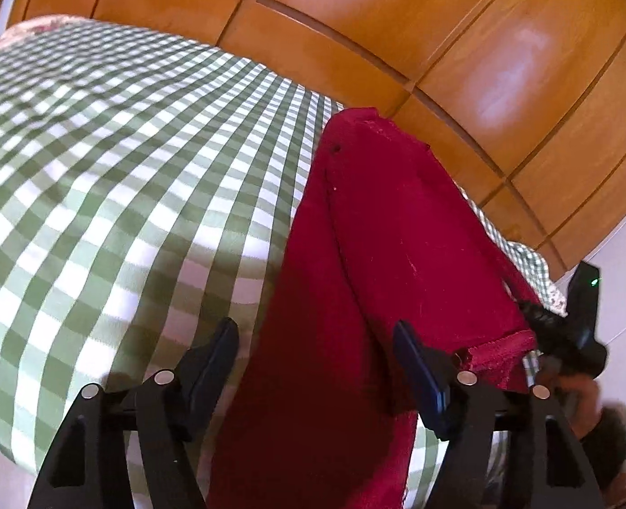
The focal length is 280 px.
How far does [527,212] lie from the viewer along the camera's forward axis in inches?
27.16

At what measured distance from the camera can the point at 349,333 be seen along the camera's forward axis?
14.0cm

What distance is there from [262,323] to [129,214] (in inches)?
3.68

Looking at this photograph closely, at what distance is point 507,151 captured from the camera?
557 mm

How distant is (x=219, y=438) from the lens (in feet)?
0.286

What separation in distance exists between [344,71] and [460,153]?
1.127 ft

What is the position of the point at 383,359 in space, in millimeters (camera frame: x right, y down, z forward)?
(37, 56, 137)

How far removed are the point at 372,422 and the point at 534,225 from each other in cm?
97.1

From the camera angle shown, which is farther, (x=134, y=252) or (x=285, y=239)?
(x=285, y=239)

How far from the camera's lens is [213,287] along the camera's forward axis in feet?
0.432

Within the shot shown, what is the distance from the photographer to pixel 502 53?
0.379m

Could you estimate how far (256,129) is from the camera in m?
0.268

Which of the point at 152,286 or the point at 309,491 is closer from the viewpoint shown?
the point at 309,491

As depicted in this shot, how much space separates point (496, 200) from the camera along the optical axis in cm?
67.3

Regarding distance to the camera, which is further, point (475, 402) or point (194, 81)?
point (194, 81)

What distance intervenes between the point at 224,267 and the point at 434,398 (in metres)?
0.116

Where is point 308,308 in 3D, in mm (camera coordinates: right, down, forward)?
(-2, 28, 141)
